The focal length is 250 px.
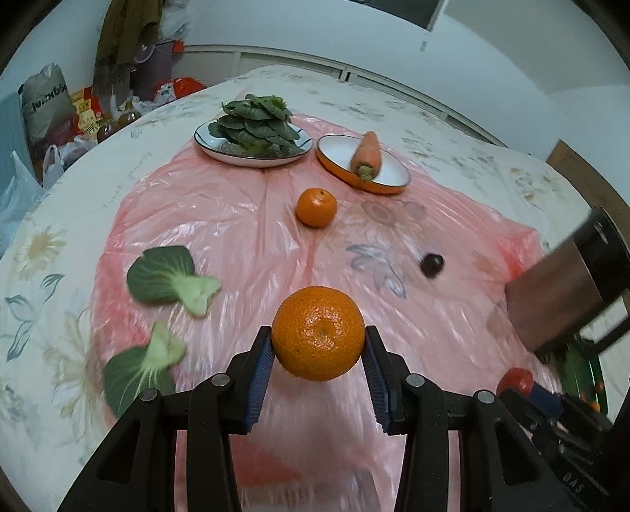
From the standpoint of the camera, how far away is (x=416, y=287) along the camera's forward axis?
258mm

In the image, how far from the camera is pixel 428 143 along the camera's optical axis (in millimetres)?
688

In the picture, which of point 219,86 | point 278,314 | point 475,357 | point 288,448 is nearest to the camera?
point 278,314

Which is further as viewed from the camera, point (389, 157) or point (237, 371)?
point (389, 157)

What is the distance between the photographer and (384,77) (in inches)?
55.75

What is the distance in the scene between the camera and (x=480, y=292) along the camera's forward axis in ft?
0.932

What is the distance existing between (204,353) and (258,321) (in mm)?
48

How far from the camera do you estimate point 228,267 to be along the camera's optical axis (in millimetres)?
202

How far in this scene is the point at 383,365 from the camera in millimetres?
84

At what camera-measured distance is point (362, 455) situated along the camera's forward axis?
13.4 cm

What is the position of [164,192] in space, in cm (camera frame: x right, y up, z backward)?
(-16.7, 7.4, -23.6)

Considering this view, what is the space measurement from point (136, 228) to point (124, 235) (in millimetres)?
14

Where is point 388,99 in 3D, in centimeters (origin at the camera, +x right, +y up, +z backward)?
(35.5, 77.5, -100.9)

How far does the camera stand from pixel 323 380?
0.098 meters

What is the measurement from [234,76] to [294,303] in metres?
2.044

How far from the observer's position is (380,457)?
0.134 meters

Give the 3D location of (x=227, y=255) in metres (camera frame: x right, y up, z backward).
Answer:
(-0.077, 0.001, -0.209)

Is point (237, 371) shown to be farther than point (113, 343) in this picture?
No

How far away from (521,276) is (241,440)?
45.0cm

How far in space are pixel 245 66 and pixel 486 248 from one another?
6.386 ft

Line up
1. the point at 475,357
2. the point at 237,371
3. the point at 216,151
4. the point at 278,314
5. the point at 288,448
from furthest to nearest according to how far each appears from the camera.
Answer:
the point at 216,151 > the point at 475,357 > the point at 288,448 > the point at 278,314 > the point at 237,371

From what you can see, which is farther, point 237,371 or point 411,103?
point 411,103

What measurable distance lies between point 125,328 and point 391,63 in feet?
6.468
